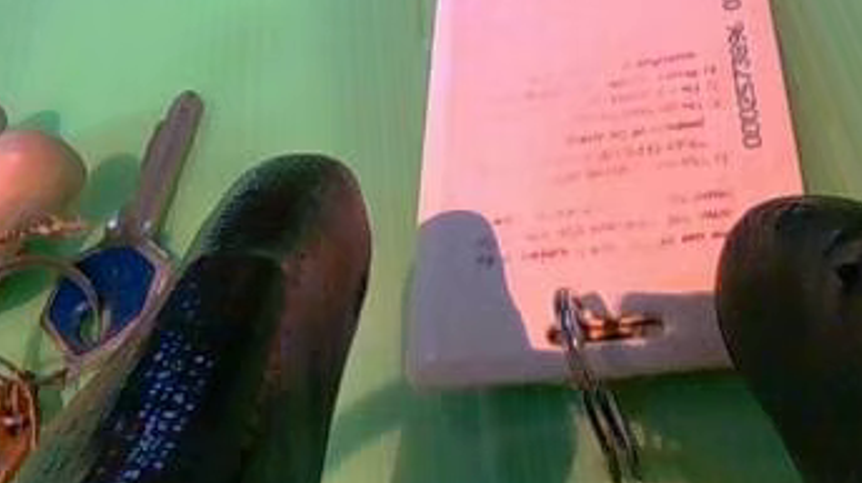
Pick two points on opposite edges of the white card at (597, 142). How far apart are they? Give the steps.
Real size ≈ 5.0 cm
Opposite edges: (421, 158), (792, 125)
Apparent size = sqrt((792 - 421)^2 + (158 - 125)^2) = 372 px
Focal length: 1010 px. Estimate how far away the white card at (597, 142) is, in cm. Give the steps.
Depth = focal length * real size / apparent size = 1010 * 5.0 / 372 = 13.6 cm
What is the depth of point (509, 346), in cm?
12.1
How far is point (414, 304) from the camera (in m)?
0.130
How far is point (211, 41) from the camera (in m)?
0.175
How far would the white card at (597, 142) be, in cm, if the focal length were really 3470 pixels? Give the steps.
Depth = focal length * real size / apparent size = 3470 * 5.0 / 372 = 46.6 cm
